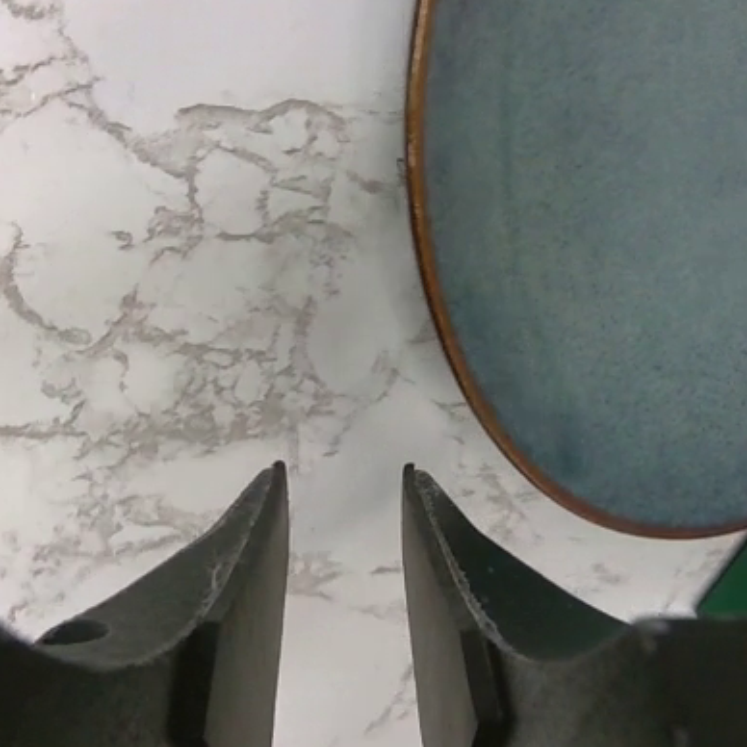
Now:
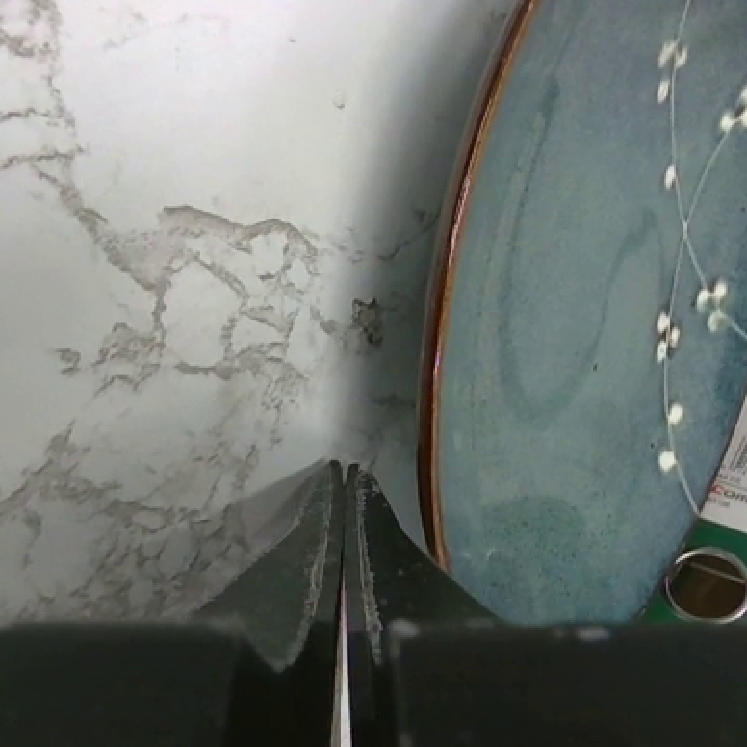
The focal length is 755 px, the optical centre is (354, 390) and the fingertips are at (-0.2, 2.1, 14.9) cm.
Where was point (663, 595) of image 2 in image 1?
out of view
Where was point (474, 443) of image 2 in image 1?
[552, 285]
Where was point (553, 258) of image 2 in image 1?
[658, 78]
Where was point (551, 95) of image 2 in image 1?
out of view
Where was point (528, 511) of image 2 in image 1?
[662, 354]
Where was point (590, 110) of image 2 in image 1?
out of view
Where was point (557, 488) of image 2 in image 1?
[711, 330]
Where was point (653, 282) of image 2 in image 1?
out of view
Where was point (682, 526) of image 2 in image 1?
out of view
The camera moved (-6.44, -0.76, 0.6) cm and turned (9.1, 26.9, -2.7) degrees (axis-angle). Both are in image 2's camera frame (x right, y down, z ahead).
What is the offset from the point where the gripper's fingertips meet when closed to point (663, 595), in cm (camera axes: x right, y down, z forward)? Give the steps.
Match in image 1: out of view, so can't triangulate
Estimated depth ≈ 26.3 cm
Right of the camera = (x - centre x) × depth / focal length = (663 - 354) × 26.3 / 755 = 10.8 cm
Down from the camera = (y - centre y) × depth / focal length = (595 - 390) × 26.3 / 755 = 7.1 cm
From the fingertips = (right, down, depth) - fingertips = (10.8, 7.1, 26.3) - (-0.2, 2.1, 14.9) = (11.0, 5.0, 11.4) cm
Between the fingers? no
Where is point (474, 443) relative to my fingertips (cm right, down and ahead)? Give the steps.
Match in image 1: (552, 285)
Lens distortion: small
Corrected for the turn = (552, 285) rotated by (-9.1, -26.9, 2.7) degrees = (192, 409)
Parallax in x = 192 - 474 = -282 px
Pixels from centre = 192 - 354 = -162 px
Depth = (focal length × move right - pixels from centre × move ahead) / parallax = (755 × (-6.44) - (-162) × 0.6) / (-282) = (-4862.2 - (-97.2)) / (-282) = -4765 / (-282) = 16.9 cm
Right of the camera = (x - centre x) × depth / focal length = (474 - 354) × 16.9 / 755 = 2.7 cm
Down from the camera = (y - centre y) × depth / focal length = (443 - 390) × 16.9 / 755 = 1.2 cm
From the fingertips = (right, down, depth) - fingertips = (2.7, 1.2, 16.9) - (-0.2, 2.1, 14.9) = (2.9, -0.9, 2.0) cm
Between the fingers? no
